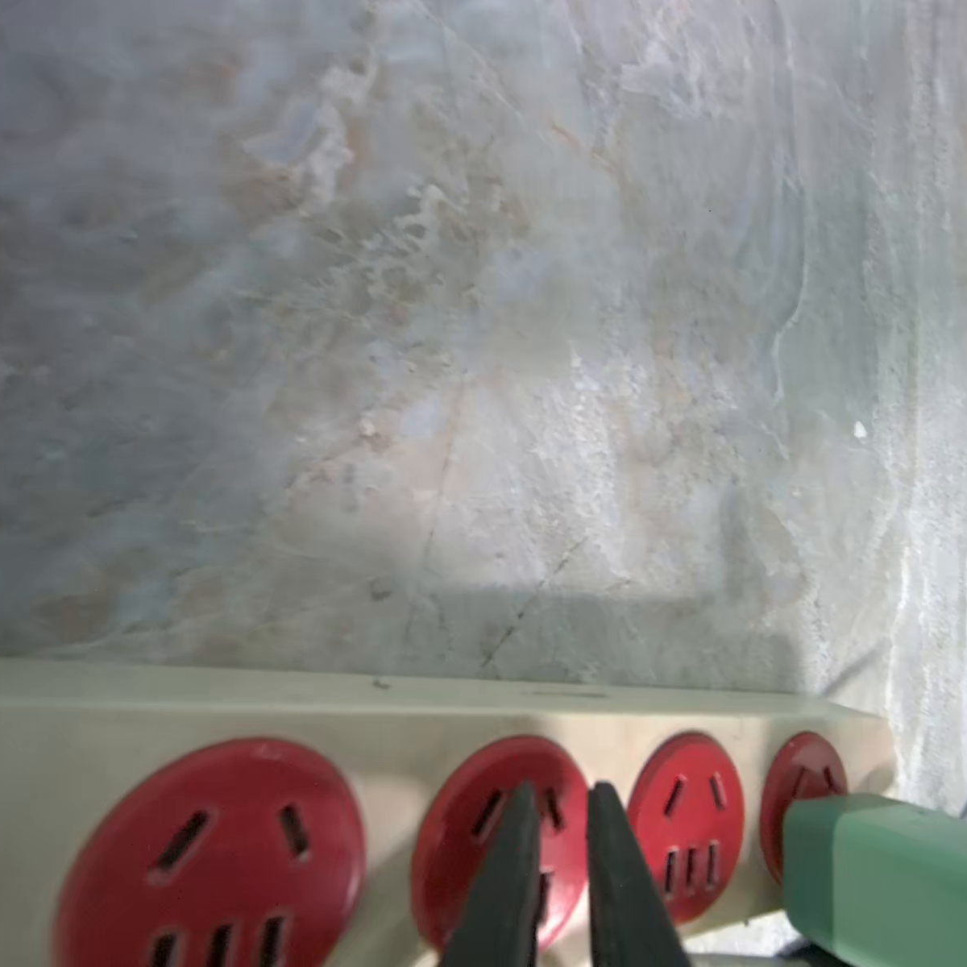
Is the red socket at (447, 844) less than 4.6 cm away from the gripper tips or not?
yep
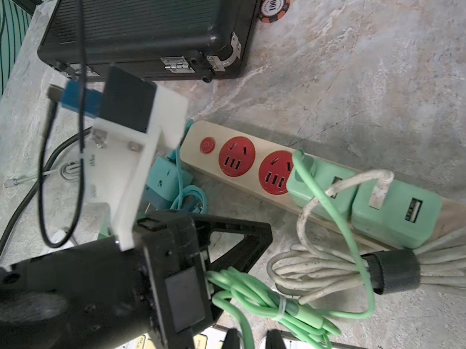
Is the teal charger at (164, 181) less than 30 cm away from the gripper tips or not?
yep
